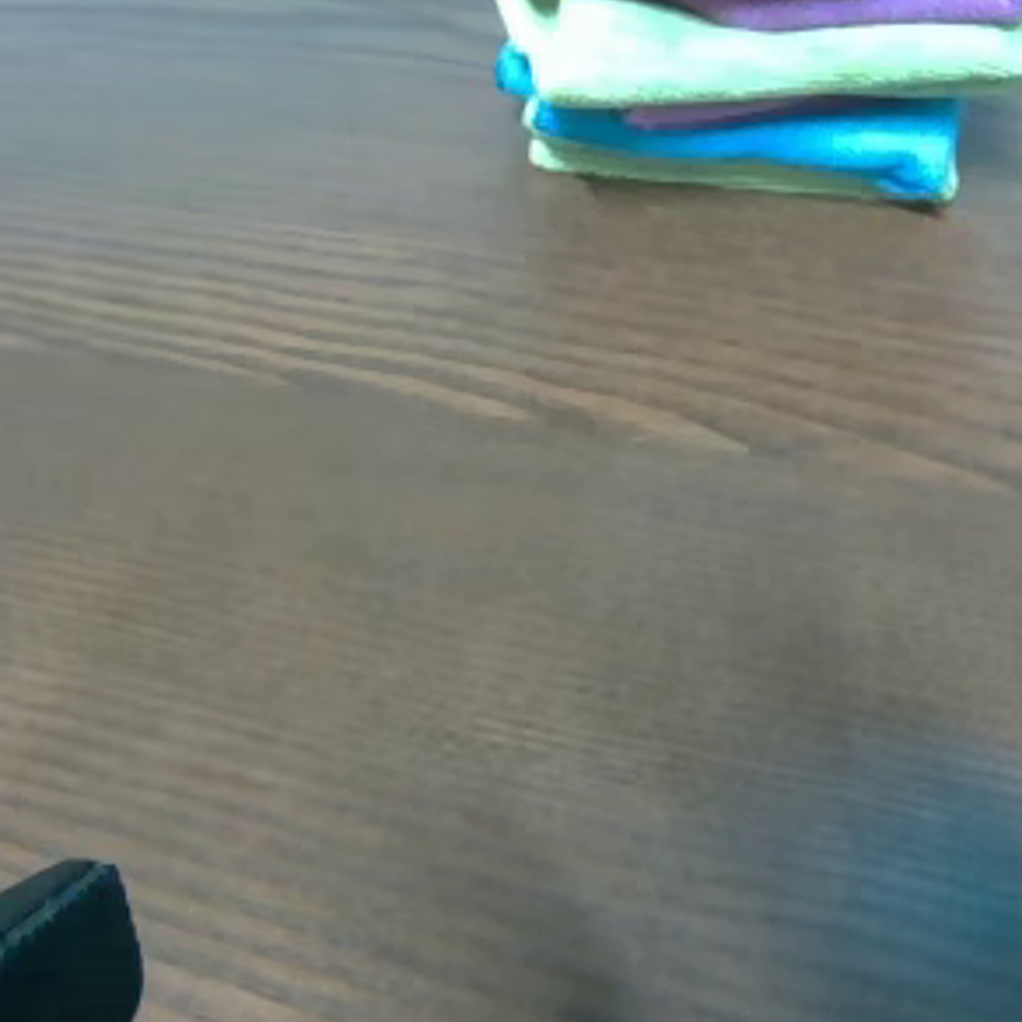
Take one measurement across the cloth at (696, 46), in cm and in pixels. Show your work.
Actual size ≈ 15.6 cm
Opposite edges: (501, 17), (986, 90)
Apparent size = √((986 − 501)² + (90 − 17)²) = 490 px
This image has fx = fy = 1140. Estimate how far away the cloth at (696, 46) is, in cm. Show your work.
Distance from the camera = focal length × actual size / apparent size = 1140 × 15.6 / 490 = 36.3 cm
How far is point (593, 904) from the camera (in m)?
0.229
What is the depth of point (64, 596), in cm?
28.1
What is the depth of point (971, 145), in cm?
43.5
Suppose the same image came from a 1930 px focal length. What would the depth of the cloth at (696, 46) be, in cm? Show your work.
Distance from the camera = focal length × actual size / apparent size = 1930 × 15.6 / 490 = 61.4 cm
